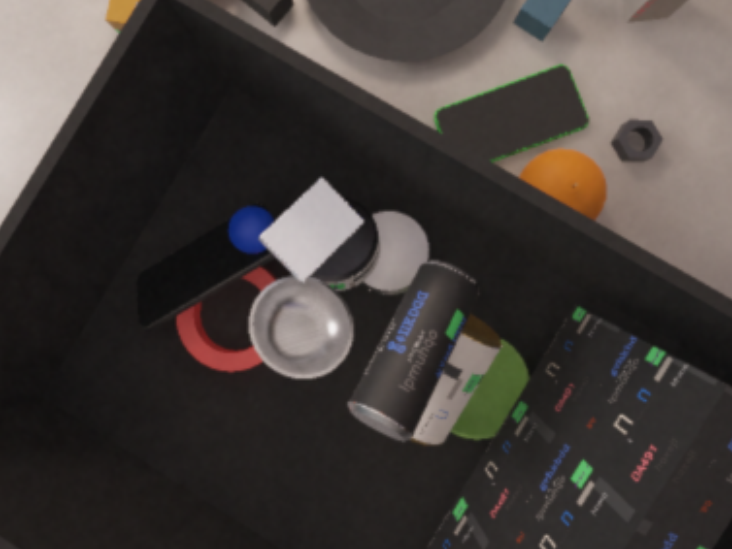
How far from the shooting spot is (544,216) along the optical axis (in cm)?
44.2

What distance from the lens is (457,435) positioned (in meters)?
0.642

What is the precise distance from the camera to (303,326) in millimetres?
566

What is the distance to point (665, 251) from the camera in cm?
64.4

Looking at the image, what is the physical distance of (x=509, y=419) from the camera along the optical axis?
599 mm

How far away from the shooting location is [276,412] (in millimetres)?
645

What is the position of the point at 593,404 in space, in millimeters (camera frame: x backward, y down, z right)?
(-513, 103, 180)

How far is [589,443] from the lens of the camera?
1.631 feet

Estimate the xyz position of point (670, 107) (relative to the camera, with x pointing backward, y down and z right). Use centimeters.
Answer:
(-64.5, -17.2, 31.2)

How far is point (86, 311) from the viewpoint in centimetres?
62.9

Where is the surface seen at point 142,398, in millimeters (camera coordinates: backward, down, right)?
(-647, 127, -230)

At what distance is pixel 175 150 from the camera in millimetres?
609
